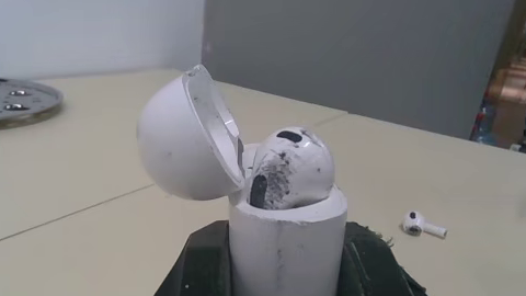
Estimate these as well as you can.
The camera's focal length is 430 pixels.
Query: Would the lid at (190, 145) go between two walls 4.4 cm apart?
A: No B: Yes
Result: B: Yes
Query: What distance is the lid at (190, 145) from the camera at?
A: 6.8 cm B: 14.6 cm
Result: A: 6.8 cm
